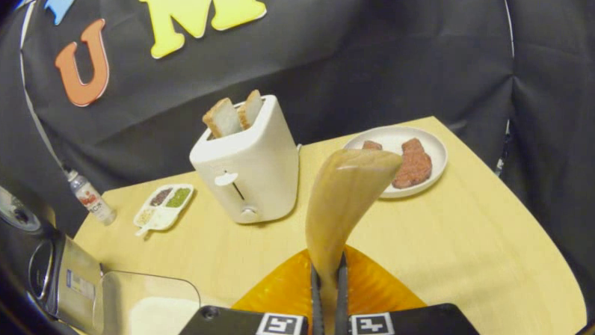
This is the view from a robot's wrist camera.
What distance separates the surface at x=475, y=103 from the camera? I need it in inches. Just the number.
23.5
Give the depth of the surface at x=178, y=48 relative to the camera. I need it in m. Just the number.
0.545
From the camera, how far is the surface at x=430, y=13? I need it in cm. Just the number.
45.6
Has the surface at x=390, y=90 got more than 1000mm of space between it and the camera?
No
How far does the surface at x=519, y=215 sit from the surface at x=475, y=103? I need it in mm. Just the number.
551
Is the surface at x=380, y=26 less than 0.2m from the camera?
No
